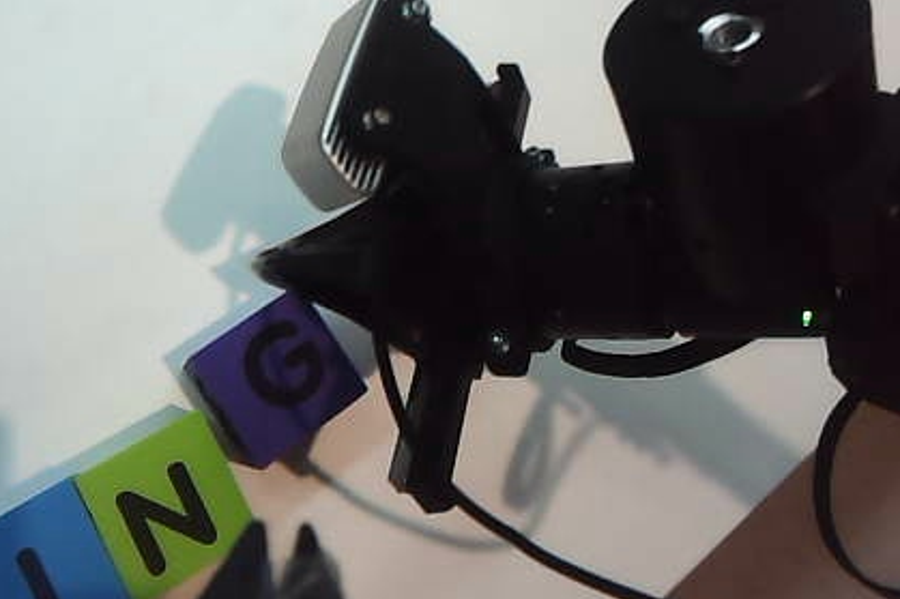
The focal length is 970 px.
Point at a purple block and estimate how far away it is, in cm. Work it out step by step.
Pixel: (276, 374)
Endpoints: (217, 418), (334, 338)
Size in the image = √((334 - 217)² + (418 - 338)²) = 142 px
Physical size ≈ 5.3 cm
Distance = focal length · physical size / size in the image = 970 · 5.3 / 142 = 36.2 cm
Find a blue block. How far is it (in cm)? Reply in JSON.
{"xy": [33, 582], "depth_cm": 33.5}
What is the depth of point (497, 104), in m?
0.316
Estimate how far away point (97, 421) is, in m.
0.400
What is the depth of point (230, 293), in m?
0.425
